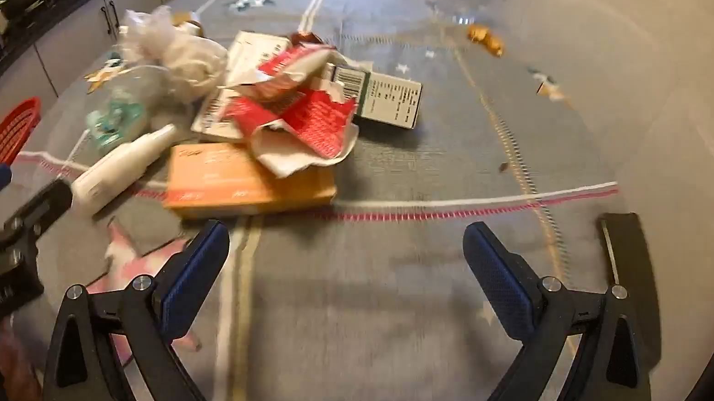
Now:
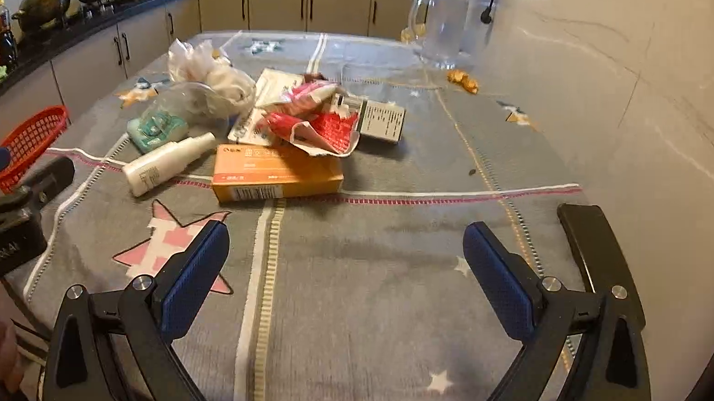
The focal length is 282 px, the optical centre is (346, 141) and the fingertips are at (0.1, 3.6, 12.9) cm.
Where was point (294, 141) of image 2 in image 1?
[262, 148]
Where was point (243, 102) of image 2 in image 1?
[208, 82]
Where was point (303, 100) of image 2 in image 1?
[279, 81]
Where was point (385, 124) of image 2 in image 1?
[395, 105]
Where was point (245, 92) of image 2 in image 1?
[210, 67]
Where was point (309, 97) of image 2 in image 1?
[286, 77]
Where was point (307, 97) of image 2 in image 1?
[284, 76]
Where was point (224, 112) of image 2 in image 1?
[186, 96]
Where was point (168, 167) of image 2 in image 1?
[121, 176]
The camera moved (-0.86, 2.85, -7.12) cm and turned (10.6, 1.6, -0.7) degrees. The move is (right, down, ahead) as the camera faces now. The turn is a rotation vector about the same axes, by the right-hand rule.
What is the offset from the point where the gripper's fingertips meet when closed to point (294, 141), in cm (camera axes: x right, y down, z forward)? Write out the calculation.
In image 1: (262, 148)
Lens distortion: small
Without the rotation = (262, 148) rotated by (-10.6, -1.6, 0.7) degrees = (251, 200)
Shift in y = 200 − 141 = 59 px
Pixels from centre = 200 − 141 = 59 px
Depth = (focal length × move down − pixels from centre × move ahead) ÷ shift = (282 × 2.85 − 59 × (-7.12)) ÷ 59 = (803.7 − (-420.08)) ÷ 59 = 1223.78 ÷ 59 = 20.7 cm
Right of the camera = (x − centre x) × depth ÷ focal length = (294 − 346) × 20.7 ÷ 282 = -3.8 cm
Down from the camera = (y − centre y) × depth ÷ focal length = (141 − 141) × 20.7 ÷ 282 = 0.0 cm
Offset = (right, down, depth) − fingertips = (-3.8, 0.0, 20.7) − (0.1, 3.6, 12.9) = (-3.9, -3.6, 7.8) cm
Between the fingers? no
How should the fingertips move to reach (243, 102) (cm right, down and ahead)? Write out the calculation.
In image 1: (208, 82)
Lens distortion: too large to triangulate
Estimated depth ≈ 27.4 cm
Right of the camera ≈ -10.5 cm
Down from the camera ≈ -3.9 cm
Offset = (right, down, depth) − fingertips = (-10.5, -3.9, 27.4) − (0.1, 3.6, 12.9) = (-10.6, -7.5, 14.5) cm
Between the fingers? no
